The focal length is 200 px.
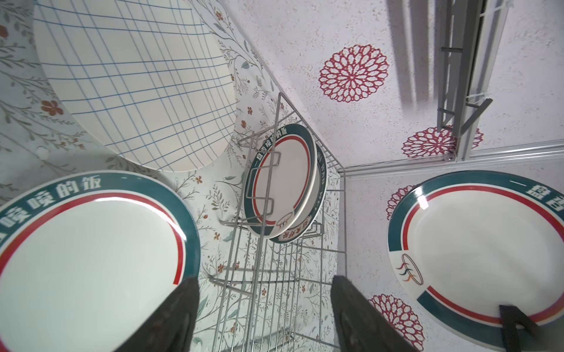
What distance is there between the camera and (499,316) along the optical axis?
23.1 cm

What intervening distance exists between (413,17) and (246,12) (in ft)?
1.131

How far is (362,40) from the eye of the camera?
0.449 m

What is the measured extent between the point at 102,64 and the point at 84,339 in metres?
0.269

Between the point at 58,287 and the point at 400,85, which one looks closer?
the point at 58,287

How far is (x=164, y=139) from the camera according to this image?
0.271 m

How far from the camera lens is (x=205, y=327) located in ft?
0.979

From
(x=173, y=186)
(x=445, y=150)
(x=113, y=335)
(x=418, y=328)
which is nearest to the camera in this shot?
(x=113, y=335)

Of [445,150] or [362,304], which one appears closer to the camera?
[362,304]

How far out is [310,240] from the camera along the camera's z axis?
0.597m

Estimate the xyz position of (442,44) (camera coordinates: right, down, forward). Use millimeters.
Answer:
(299, -206, 332)

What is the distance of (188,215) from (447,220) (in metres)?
0.360

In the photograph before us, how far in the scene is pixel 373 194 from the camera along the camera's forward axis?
84.0 centimetres

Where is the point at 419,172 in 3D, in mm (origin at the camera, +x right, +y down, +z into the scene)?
(606, -7, 771)

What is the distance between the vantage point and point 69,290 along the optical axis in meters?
0.186

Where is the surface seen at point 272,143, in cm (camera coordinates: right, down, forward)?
(1.2, -5.7, 37.3)

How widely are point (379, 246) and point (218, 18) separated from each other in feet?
2.762

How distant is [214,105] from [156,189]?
0.175m

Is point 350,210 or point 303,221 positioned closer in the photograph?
point 303,221

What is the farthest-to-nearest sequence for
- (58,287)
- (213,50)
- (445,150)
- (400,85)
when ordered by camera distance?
(445,150) > (400,85) > (213,50) > (58,287)

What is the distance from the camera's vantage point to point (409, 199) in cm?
29.3

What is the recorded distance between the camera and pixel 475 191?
0.259 metres

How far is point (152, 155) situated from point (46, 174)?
0.314 feet
